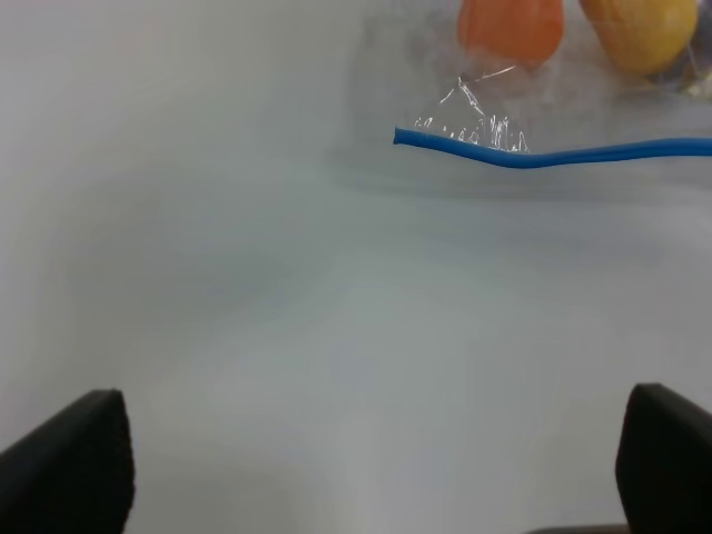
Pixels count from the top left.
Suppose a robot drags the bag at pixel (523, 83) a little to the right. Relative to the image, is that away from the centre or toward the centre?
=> Away from the centre
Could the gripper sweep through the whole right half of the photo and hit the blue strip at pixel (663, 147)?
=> Yes
